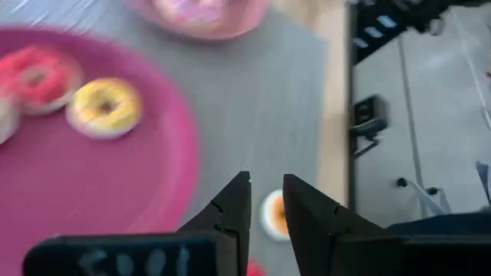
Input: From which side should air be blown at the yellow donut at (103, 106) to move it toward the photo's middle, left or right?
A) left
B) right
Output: A)
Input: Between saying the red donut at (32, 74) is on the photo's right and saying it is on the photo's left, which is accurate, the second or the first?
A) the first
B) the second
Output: B)
